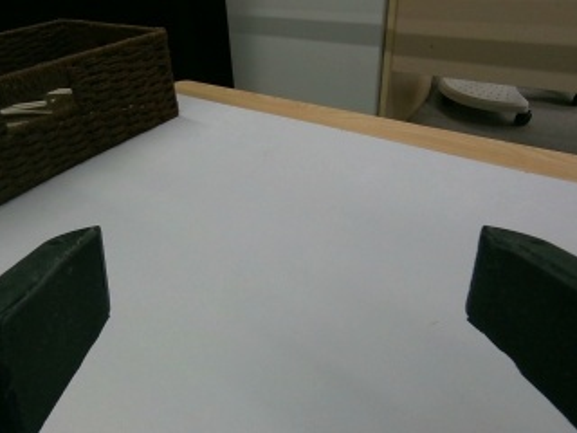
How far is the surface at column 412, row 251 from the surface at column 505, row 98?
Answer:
1681 mm.
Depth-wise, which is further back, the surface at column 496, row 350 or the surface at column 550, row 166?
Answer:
The surface at column 550, row 166.
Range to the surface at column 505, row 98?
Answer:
1705 mm.
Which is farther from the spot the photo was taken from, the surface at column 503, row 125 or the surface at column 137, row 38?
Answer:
The surface at column 503, row 125.
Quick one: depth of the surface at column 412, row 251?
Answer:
319 mm.
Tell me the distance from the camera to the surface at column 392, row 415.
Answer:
219 mm.
